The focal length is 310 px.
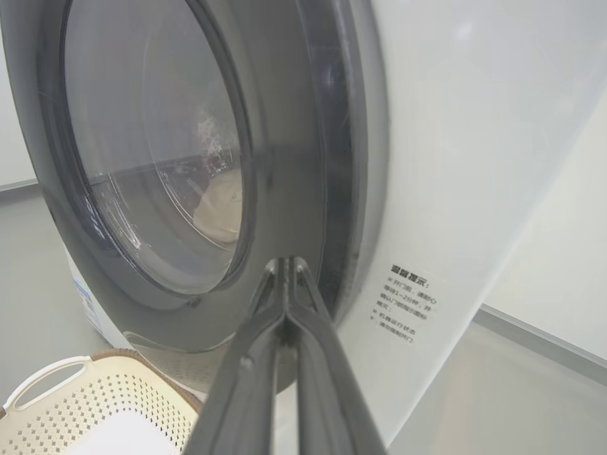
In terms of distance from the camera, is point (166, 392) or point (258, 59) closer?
point (258, 59)

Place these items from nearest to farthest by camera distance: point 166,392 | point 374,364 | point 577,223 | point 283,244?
point 283,244 < point 374,364 < point 166,392 < point 577,223

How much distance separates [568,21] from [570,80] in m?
0.021

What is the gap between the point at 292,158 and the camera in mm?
153

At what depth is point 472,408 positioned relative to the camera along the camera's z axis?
68.8cm

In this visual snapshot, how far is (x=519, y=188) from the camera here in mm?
137

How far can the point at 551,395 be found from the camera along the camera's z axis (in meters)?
0.765

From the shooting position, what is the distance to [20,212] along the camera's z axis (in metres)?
0.992

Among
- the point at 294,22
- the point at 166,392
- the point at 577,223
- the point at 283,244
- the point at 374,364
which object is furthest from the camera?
the point at 577,223

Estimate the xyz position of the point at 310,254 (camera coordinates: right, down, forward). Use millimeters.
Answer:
(4, 14, 165)

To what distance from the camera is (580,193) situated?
638mm

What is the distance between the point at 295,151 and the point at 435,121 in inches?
2.62

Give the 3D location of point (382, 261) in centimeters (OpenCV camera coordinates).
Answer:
(4.6, 2.0, 18.4)

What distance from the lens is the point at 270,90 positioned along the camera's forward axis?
0.146m

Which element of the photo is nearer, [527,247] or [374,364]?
[374,364]

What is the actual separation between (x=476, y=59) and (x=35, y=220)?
1.272m

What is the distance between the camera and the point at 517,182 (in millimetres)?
136

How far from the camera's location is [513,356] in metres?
0.863

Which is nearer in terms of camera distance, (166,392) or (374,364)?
(374,364)

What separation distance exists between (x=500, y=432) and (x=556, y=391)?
0.254m

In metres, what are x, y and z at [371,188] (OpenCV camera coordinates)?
(0.034, -0.020, 0.160)

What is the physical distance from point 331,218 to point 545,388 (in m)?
0.950

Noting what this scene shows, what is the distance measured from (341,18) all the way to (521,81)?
0.248 feet
